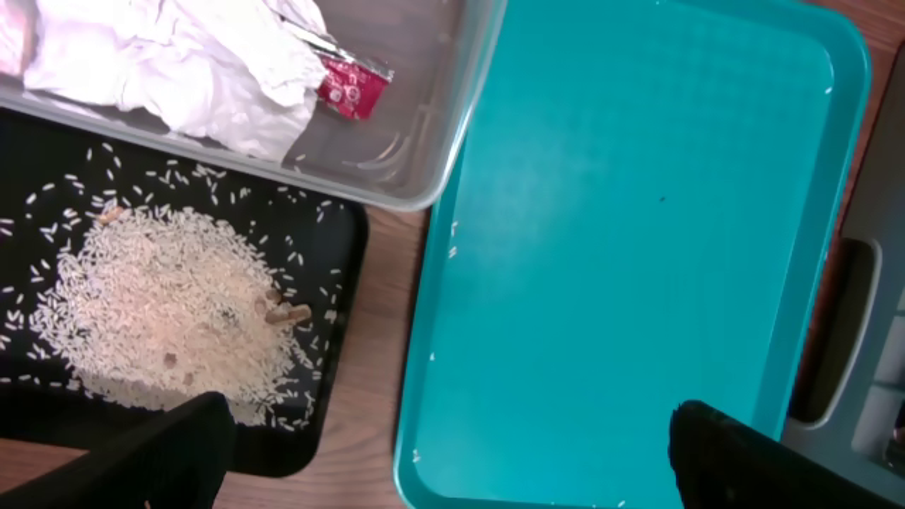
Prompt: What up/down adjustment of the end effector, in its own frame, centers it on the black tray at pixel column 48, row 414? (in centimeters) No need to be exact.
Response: down: 15 cm

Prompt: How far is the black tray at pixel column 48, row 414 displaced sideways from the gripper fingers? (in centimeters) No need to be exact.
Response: left: 27 cm

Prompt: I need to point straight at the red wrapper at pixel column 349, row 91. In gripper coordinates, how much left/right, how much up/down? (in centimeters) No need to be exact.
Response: left: 6 cm, then up: 4 cm

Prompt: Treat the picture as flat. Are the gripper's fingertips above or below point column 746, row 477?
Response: above

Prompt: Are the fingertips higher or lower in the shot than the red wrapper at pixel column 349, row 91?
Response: lower

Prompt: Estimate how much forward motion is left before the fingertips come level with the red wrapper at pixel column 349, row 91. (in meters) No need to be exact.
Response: 0.21 m

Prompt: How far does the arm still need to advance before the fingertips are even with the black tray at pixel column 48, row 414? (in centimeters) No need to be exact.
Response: 15 cm

